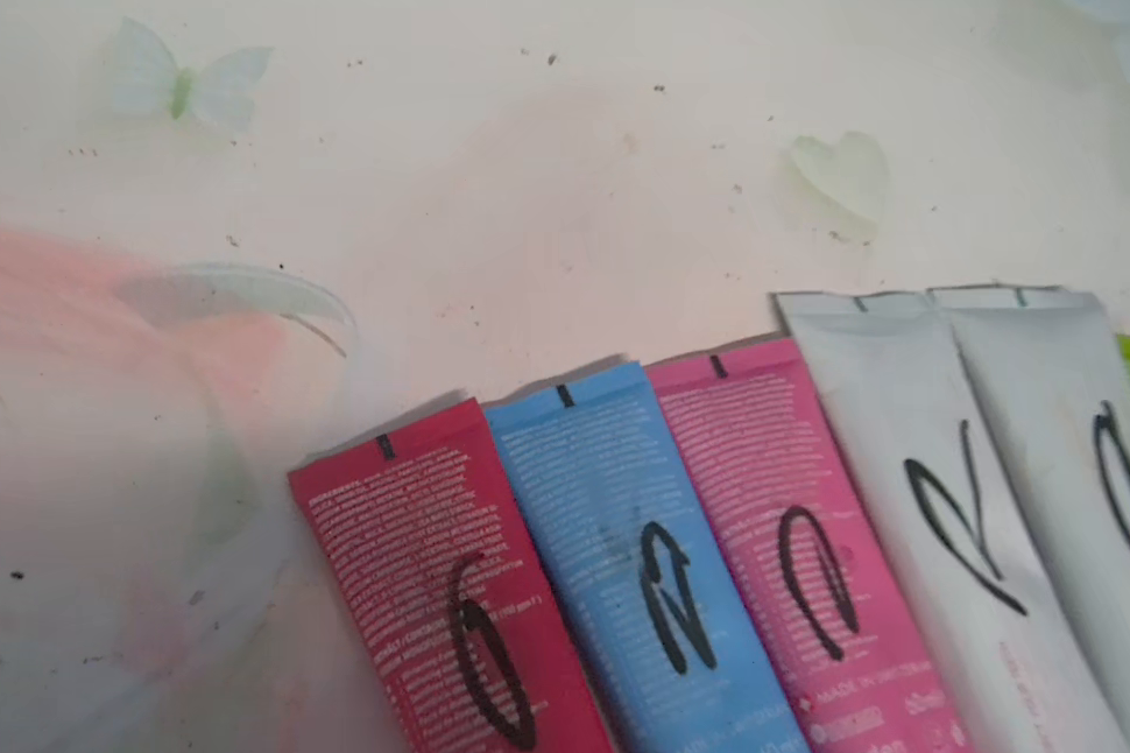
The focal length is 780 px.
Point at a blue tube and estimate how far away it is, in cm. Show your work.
Location: (626, 593)
Edge pixels: (626, 752), (780, 684)
Size in the image = √((780 - 626)² + (752 - 684)²) = 168 px
Physical size ≈ 3.5 cm
Depth = focal length × physical size / size in the image = 780 × 3.5 / 168 = 16.2 cm
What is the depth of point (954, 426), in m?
0.20
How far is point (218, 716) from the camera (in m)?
0.15
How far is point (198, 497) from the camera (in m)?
0.17
